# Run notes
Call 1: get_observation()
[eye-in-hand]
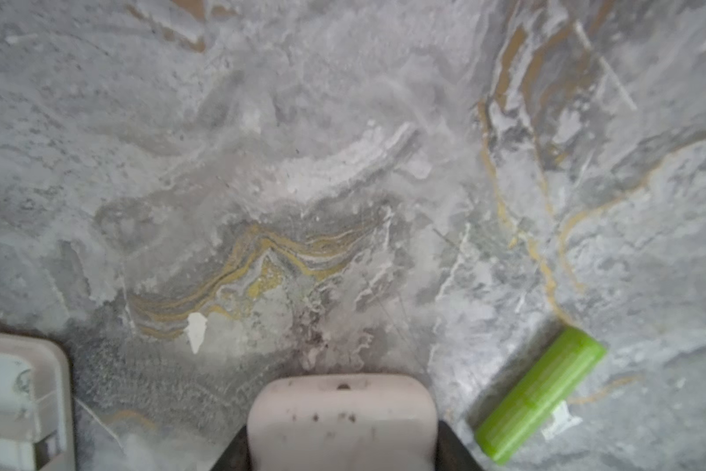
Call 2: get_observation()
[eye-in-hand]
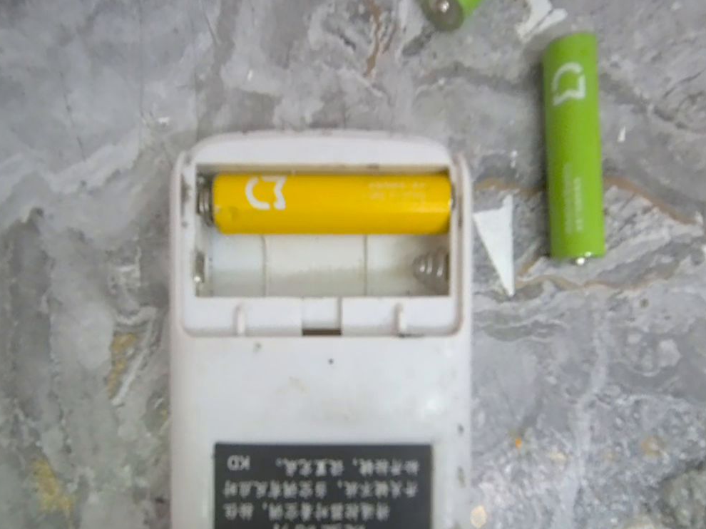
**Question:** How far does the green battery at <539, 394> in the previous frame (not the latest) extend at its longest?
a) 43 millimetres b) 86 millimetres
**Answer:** a

